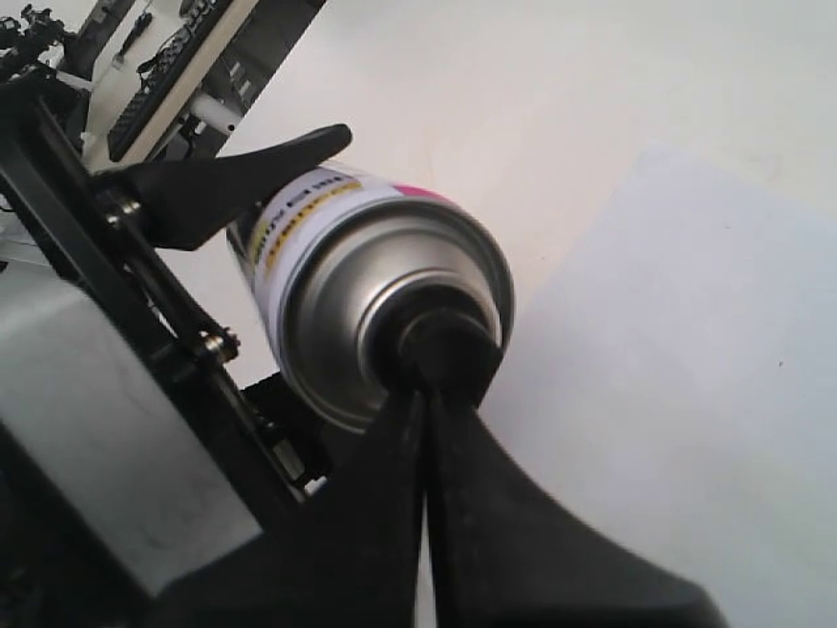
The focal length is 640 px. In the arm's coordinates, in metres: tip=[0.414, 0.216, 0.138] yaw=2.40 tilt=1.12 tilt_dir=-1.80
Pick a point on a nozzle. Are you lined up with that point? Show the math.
Nozzle: at (445, 343)
Going straight down, the gripper lands at: (752, 573)
Error right in the image: about 0.006 m, after correcting for the viewing angle (in raw pixels, the point is left of the landing spot)
Error up in the image: about 0.025 m
Image right, in the arm's axes = (cos(yaw), sin(yaw)) = (cos(2.40), sin(2.40)) = (-0.737, 0.675)
Image up, in the arm's axes = (-sin(yaw), cos(yaw)) = (-0.675, -0.737)
Move = error right * image right + error up * image up = 0.006 * (-0.737, 0.675) + 0.025 * (-0.675, -0.737) = (-0.021, -0.014) m
New position = tip + move = (0.414, 0.216) + (-0.021, -0.014) = (0.393, 0.202) m
Distance to move = sqrt((-0.021)^2 + (-0.014)^2) = 0.025 m
Lined up (within 0.02 m)? 0.025 >= 0.02, so no
